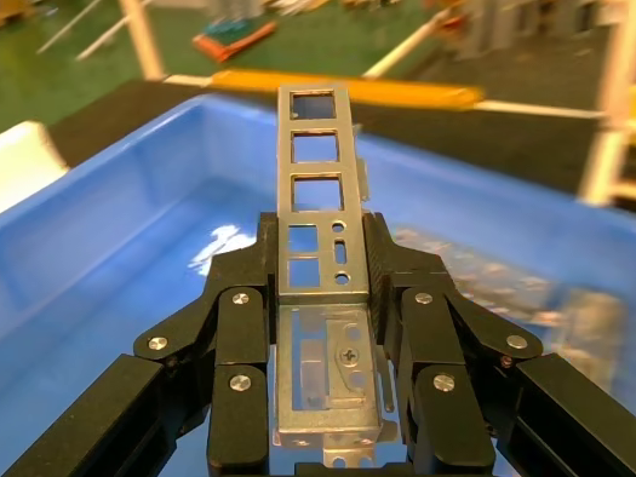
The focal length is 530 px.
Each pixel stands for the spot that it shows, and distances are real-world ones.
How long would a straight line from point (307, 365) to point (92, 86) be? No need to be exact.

Straight line: 437 centimeters.

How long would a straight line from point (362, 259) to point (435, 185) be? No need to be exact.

Straight line: 22 centimeters.

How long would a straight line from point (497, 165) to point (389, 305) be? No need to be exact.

Straight line: 41 centimeters.

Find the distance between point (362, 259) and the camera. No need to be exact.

Close to 15 centimeters.

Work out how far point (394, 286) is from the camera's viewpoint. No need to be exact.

Looks like 13 centimeters.

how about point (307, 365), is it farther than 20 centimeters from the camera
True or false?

False

